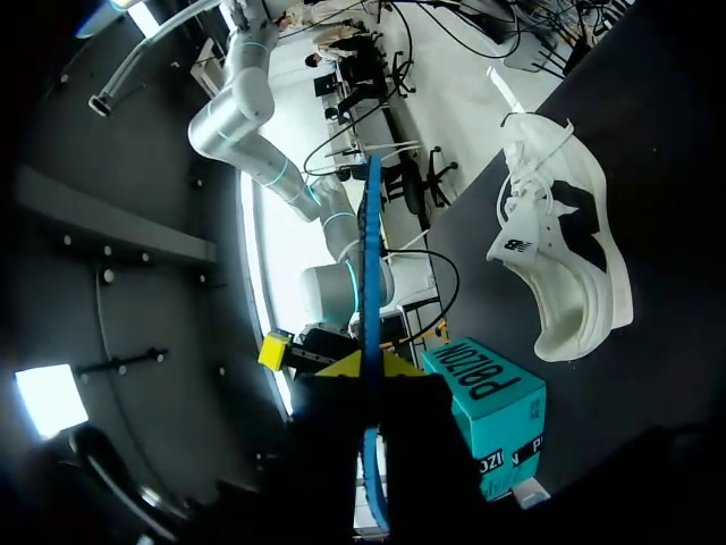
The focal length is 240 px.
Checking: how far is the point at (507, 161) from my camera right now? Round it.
0.22 m

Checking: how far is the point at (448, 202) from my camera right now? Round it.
2.24 m

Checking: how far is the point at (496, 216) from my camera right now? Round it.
0.41 m

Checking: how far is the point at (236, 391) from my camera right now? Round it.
2.88 m

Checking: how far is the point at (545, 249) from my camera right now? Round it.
0.16 m

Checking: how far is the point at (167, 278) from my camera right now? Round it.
2.25 m

